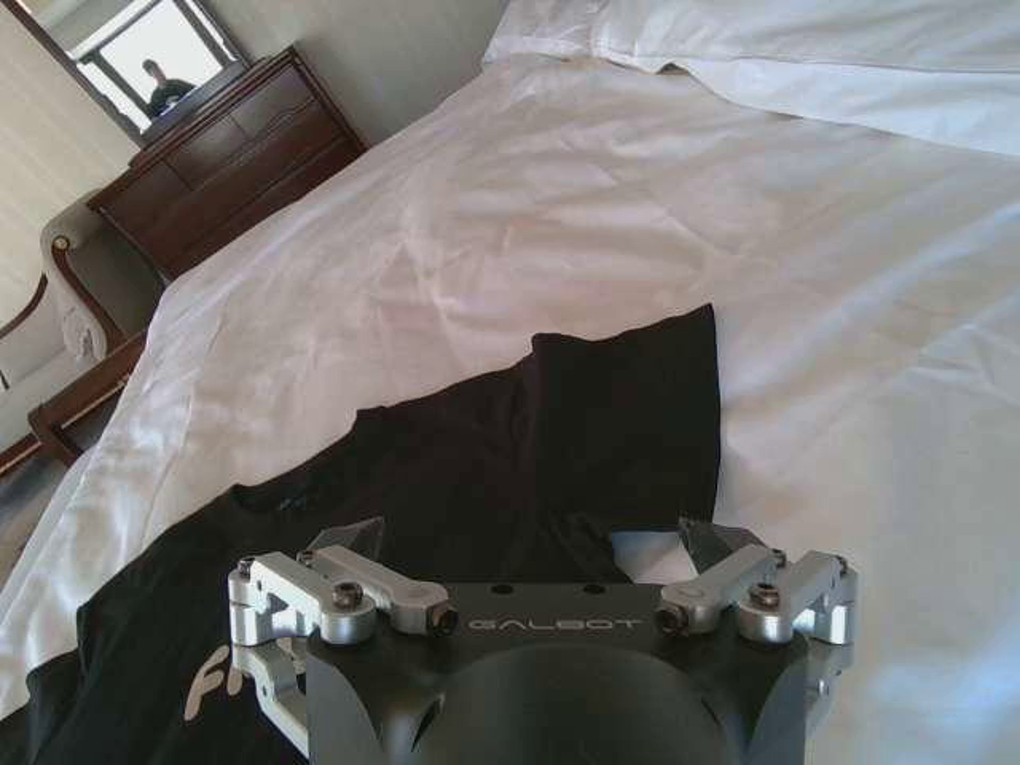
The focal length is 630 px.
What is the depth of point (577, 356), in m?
0.482
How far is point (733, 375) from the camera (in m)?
0.405
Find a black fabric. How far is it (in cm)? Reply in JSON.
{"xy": [501, 477], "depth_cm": 46.8}
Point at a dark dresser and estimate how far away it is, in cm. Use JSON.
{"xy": [271, 136], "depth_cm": 281.2}
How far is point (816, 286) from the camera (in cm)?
41.6
